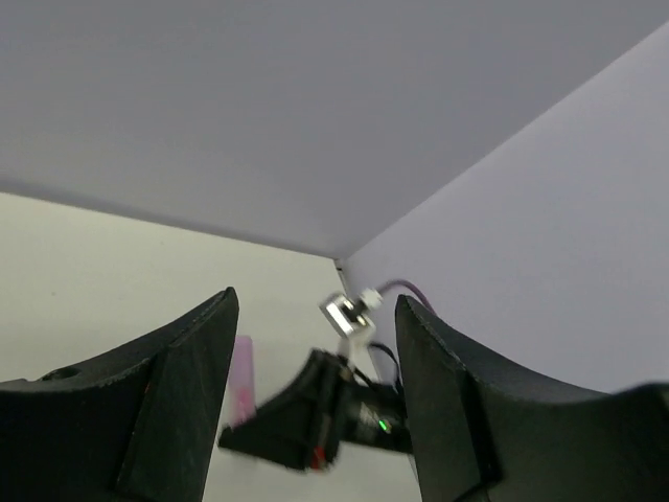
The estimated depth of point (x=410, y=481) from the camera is 795 mm.
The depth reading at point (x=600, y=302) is 701 mm.
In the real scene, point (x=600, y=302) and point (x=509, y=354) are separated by 183 mm, point to point.
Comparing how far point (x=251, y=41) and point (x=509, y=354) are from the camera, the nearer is point (x=251, y=41).
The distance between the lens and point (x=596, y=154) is 735 mm.
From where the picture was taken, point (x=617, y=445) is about 39 mm away.
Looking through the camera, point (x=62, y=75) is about 432 mm away.
